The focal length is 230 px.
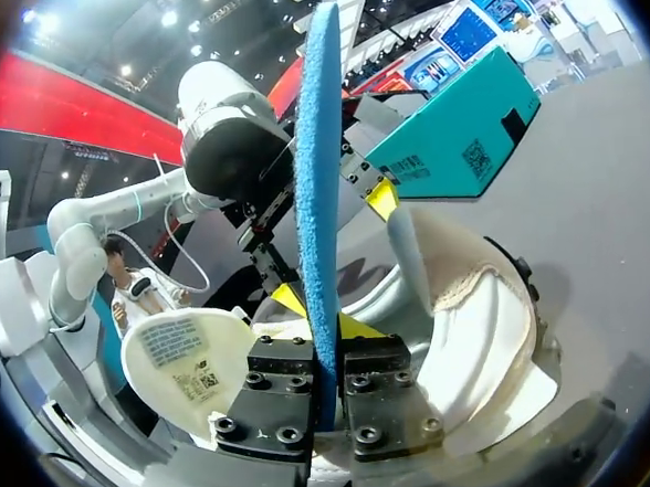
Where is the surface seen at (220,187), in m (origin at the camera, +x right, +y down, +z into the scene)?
(-0.080, -0.042, 0.163)

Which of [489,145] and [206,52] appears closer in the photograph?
[489,145]

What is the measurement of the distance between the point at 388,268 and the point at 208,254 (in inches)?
102.43

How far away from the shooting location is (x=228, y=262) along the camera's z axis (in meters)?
2.525

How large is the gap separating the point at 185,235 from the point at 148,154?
4.000 meters

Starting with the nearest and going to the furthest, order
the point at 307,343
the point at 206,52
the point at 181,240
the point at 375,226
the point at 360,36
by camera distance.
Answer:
the point at 307,343, the point at 375,226, the point at 181,240, the point at 206,52, the point at 360,36

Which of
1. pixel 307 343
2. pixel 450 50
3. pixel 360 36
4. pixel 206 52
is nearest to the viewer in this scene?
pixel 307 343

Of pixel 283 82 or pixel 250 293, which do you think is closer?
pixel 250 293

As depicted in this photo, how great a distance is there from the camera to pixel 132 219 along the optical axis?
445mm

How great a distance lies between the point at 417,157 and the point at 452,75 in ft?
24.063

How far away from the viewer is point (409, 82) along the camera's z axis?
17.740ft

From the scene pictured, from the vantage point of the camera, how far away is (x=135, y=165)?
4.367m

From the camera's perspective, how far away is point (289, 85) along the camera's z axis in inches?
207.69

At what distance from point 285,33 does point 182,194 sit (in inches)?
254.15

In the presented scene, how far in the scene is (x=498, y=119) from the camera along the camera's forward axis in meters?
0.244

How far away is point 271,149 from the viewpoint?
0.168m

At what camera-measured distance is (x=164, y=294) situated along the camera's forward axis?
1.059m

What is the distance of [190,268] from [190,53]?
15.387 ft

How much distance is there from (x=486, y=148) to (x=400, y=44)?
7.963 m

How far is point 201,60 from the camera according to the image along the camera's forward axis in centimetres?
355.3

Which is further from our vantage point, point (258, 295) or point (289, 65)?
point (289, 65)

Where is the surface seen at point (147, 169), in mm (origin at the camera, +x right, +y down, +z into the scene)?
(-4699, -1865, 4656)

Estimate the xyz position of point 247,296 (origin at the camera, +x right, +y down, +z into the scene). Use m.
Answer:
(-0.890, 0.613, 2.540)
